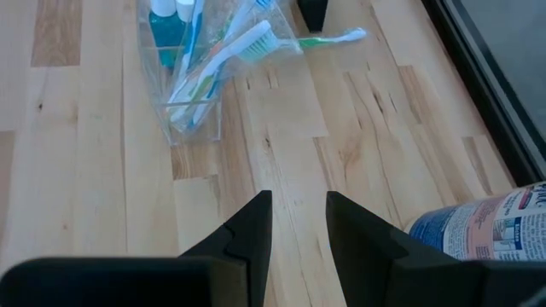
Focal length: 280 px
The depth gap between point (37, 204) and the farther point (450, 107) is 12.9cm.
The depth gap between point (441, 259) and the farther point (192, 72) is 18.2cm.
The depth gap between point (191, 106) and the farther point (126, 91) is 7.0cm.
